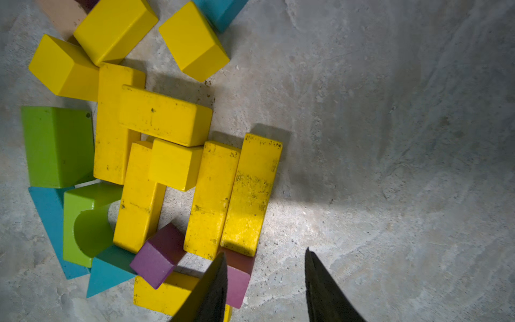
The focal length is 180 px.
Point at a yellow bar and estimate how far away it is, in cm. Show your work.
Position in the image: (220, 156)
Endpoints: (198, 255), (223, 144)
Size in pixels = √((223 - 198)² + (255 - 144)²) = 114 px
Physical size ≈ 9.2 cm
Distance = focal length × physical size / size in pixels = 180 × 9.2 / 114 = 14.5 cm
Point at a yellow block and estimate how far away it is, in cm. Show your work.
Position in the image: (190, 38)
Endpoints: (173, 56), (213, 31)
Size in pixels = √((213 - 173)² + (56 - 31)²) = 47 px
Physical size ≈ 3.2 cm
Distance = focal length × physical size / size in pixels = 180 × 3.2 / 47 = 12.3 cm
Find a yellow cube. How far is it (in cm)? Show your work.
Position in the image: (61, 66)
Endpoints: (58, 95), (76, 45)
Size in pixels = √((76 - 58)² + (95 - 45)²) = 53 px
Physical size ≈ 4.0 cm
Distance = focal length × physical size / size in pixels = 180 × 4.0 / 53 = 13.6 cm
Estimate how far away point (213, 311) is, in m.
0.075
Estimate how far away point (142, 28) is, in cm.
14.5
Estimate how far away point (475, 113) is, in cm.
13.5
